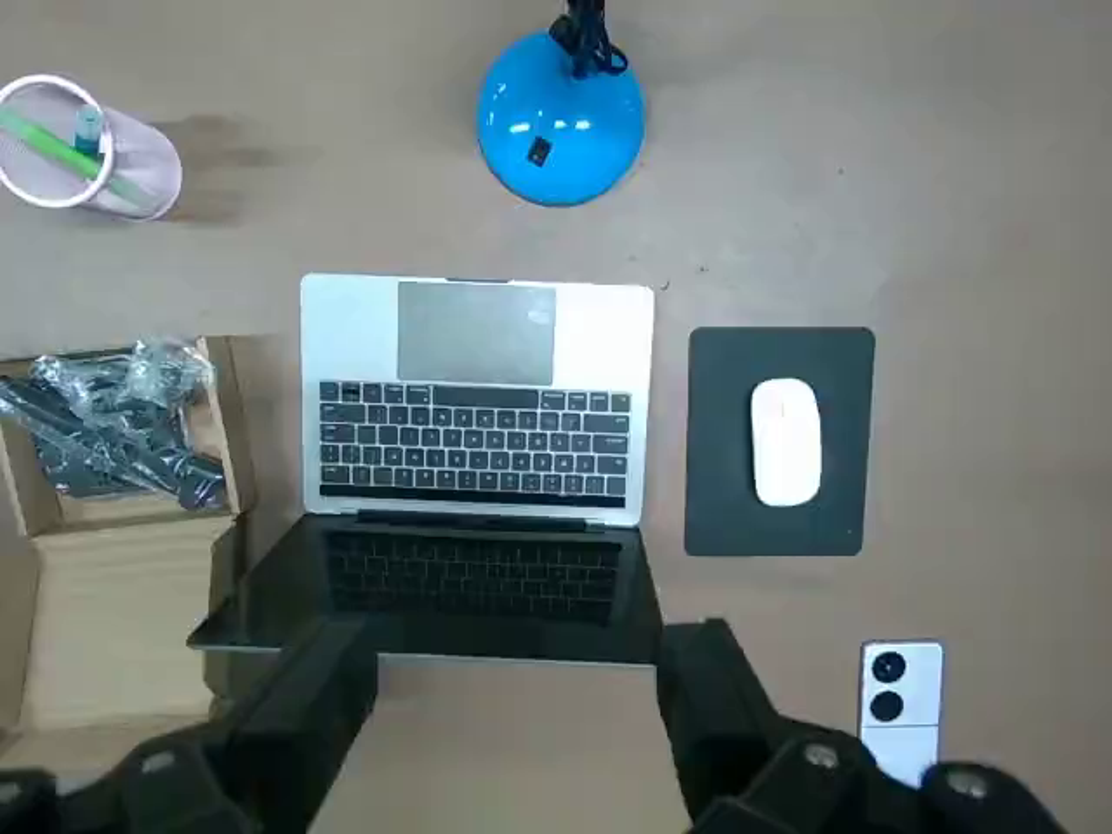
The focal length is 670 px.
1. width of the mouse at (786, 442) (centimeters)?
About 5.8cm, judging by the image.
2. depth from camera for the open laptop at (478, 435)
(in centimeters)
59.6cm.
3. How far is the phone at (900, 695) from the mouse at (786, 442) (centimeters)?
Close to 28.1cm.
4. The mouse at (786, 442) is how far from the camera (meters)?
I'd say 0.577m.
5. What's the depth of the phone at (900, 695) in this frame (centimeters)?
The depth is 63.3cm.
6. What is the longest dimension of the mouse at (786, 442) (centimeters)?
It comes to about 11.2cm.
